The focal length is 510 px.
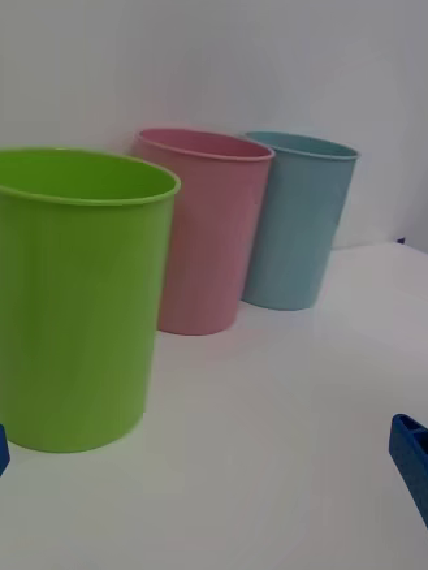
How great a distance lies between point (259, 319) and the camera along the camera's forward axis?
27.79 inches

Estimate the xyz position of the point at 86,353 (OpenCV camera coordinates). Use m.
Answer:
(-0.098, 0.052, 0.390)

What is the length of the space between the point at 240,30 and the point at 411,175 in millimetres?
548

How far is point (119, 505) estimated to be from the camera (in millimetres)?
387

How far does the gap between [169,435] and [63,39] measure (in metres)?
0.42

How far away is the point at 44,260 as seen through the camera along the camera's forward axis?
0.35 m

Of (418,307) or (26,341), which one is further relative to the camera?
(418,307)

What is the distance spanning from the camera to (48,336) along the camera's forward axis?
0.38 metres

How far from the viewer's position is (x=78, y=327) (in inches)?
14.84

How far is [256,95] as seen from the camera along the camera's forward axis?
72.8 cm

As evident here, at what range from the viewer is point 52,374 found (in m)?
0.39

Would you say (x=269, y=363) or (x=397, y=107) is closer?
(x=269, y=363)

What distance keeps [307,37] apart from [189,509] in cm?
65.4

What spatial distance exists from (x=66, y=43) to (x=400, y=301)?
611 mm

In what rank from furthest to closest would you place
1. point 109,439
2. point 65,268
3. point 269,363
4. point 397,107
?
point 397,107 > point 269,363 > point 109,439 > point 65,268

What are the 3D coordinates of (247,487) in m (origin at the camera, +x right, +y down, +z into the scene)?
(0.028, 0.168, 0.422)

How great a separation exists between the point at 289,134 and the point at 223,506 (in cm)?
55.9

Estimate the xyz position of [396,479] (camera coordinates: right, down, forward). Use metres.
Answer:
(0.160, 0.172, 0.450)

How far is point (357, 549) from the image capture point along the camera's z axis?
1.227 feet

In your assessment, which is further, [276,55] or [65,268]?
[276,55]

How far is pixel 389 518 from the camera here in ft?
1.33

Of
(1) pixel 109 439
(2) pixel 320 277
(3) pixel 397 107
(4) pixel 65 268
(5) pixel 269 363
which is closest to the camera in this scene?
(4) pixel 65 268

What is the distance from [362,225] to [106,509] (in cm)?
80.6
